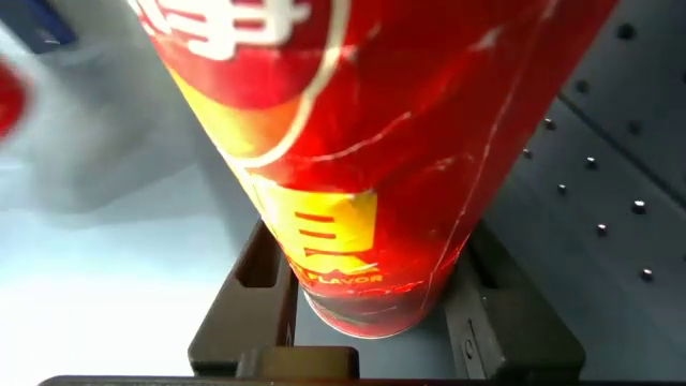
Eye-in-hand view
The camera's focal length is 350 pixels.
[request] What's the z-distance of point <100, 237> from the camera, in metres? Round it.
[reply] 0.19 metres.
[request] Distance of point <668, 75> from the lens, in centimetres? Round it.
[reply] 12 centimetres.
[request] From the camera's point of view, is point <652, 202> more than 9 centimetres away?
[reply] Yep.
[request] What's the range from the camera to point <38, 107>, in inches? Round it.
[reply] 9 inches.
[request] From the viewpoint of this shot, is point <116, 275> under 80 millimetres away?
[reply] Nope.
